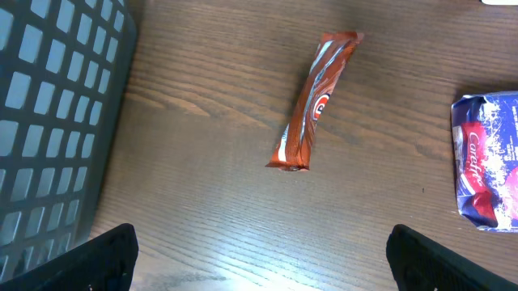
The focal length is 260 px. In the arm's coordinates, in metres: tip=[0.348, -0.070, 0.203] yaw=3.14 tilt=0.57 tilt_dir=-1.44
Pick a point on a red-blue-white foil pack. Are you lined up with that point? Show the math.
Red-blue-white foil pack: pixel (484, 113)
Spot straight below the gripper: (275, 195)
Error right in the image ≈ 0.213 m
Error up in the image ≈ 0.087 m
Image right, in the arm's axes = (cos(yaw), sin(yaw)) = (cos(3.14), sin(3.14)) = (-1.000, 0.002)
Image up, in the arm's axes = (-sin(yaw), cos(yaw)) = (-0.002, -1.000)
Move = error right · image right + error up · image up = 0.213 · (-1.000, 0.002) + 0.087 · (-0.002, -1.000) = (-0.213, -0.087) m
Goal = tip + move = (0.348, -0.070) + (-0.213, -0.087) = (0.135, -0.157) m
Distance to move = √((-0.213)² + (-0.087)²) = 0.230 m
Lined up (within 0.02 m)? 0.230 ≥ 0.02, so no
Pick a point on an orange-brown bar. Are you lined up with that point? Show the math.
Orange-brown bar: pixel (337, 47)
Spot straight below the gripper: (275, 195)
Error right in the image ≈ 0.068 m
Error up in the image ≈ 0.163 m
Image right, in the arm's axes = (cos(yaw), sin(yaw)) = (cos(3.14), sin(3.14)) = (-1.000, 0.002)
Image up, in the arm's axes = (-sin(yaw), cos(yaw)) = (-0.002, -1.000)
Move = error right · image right + error up · image up = 0.068 · (-1.000, 0.002) + 0.163 · (-0.002, -1.000) = (-0.068, -0.163) m
Goal = tip + move = (0.348, -0.070) + (-0.068, -0.163) = (0.280, -0.233) m
Distance to move = √((-0.068)² + (-0.163)²) = 0.177 m
Lined up (within 0.02 m)? 0.177 ≥ 0.02, so no
